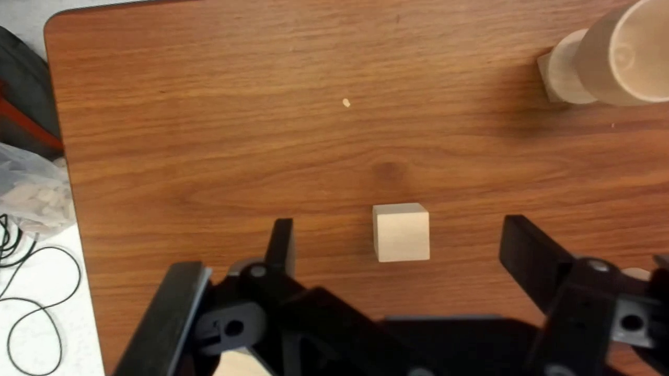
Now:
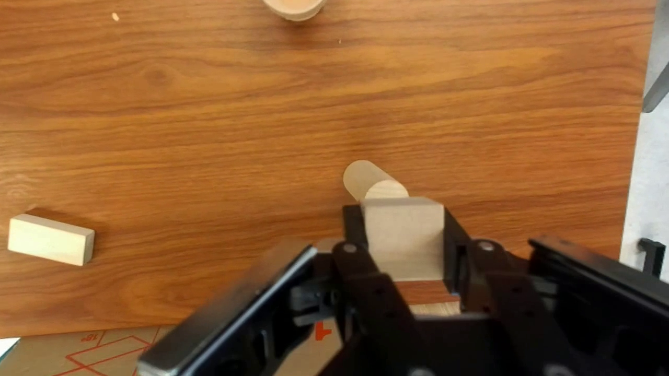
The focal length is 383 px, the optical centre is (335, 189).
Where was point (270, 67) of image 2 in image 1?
[525, 156]
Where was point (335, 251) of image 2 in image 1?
on the gripper
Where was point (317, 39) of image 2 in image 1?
[585, 124]
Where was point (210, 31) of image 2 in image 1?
[457, 116]
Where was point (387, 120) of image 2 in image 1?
[667, 218]
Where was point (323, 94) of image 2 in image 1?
[588, 187]
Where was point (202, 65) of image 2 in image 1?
[442, 155]
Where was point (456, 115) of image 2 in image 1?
out of view
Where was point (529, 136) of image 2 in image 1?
out of view
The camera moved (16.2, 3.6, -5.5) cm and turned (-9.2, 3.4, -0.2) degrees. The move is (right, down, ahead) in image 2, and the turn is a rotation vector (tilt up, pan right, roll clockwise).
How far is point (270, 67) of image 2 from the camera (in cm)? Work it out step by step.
Match in image 1: (525, 156)
Lens distortion: small
With the camera's turn undone = (525, 156) rotated by (9.2, -3.4, 0.2) degrees = (502, 95)
Parallax in x = 502 - 270 = 232 px
Pixels from centre = 502 - 335 = 167 px
Depth = (focal length × move right - pixels from centre × move ahead) / parallax = (383 × 16.2 - 167 × (-5.5)) / 232 = (6204.6 - (-918.5)) / 232 = 7123.1 / 232 = 30.7 cm
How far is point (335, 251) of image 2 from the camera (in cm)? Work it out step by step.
Match in image 1: it moves with the camera, so can't triangulate
Depth ≈ 12.6 cm
